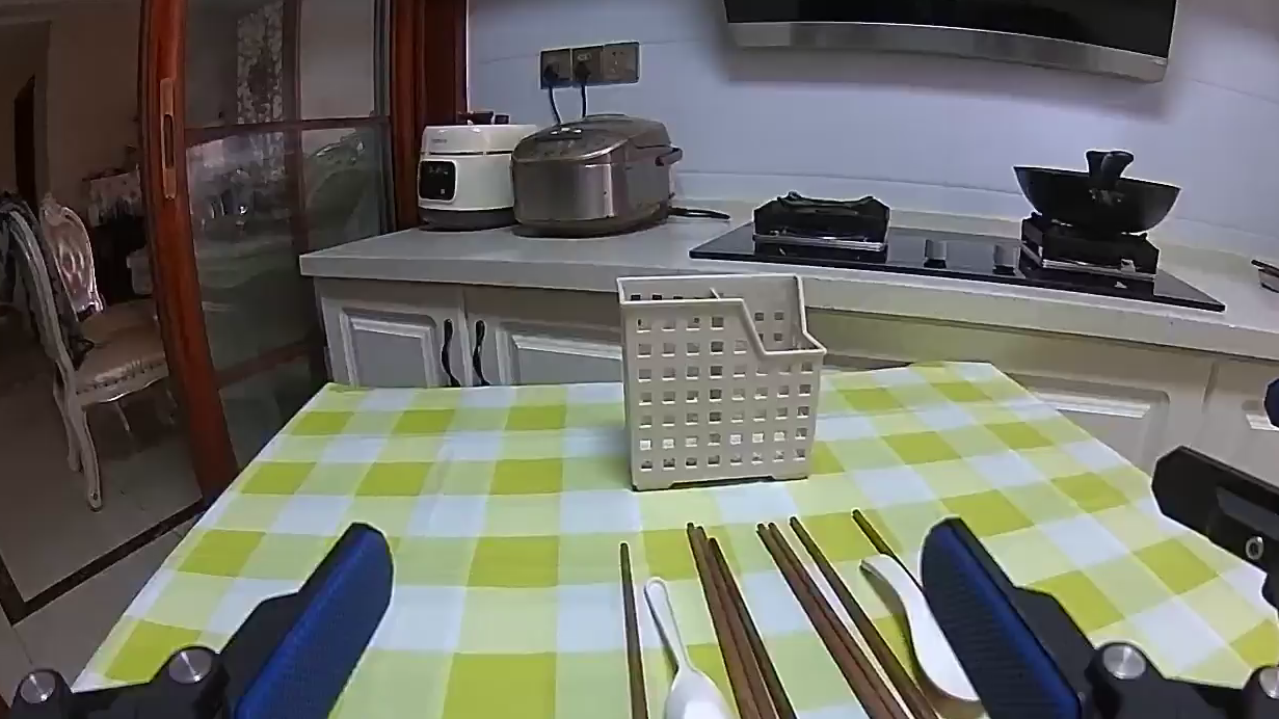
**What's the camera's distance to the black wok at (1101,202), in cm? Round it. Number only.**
77

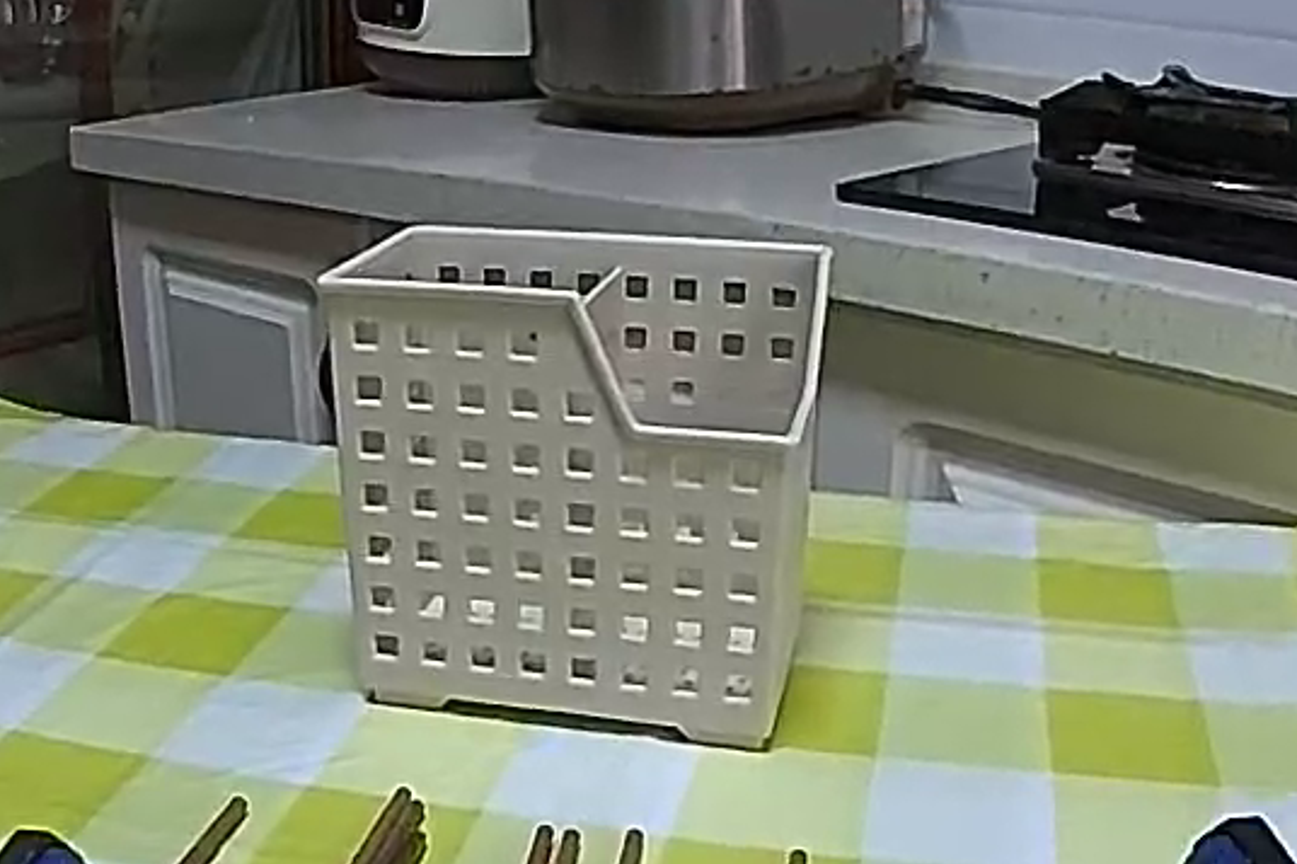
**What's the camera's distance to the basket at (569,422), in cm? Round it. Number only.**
45

